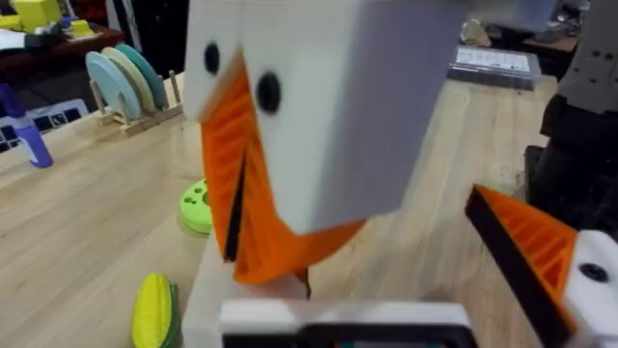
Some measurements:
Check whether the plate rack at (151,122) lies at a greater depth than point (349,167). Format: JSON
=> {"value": true}
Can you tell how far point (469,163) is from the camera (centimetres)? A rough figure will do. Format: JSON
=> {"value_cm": 52}
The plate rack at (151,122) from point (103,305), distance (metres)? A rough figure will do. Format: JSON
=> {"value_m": 0.35}
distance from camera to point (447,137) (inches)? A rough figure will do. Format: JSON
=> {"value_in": 23}
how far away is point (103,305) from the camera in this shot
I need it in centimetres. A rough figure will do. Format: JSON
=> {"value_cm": 32}
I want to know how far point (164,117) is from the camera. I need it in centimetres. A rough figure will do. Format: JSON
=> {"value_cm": 61}
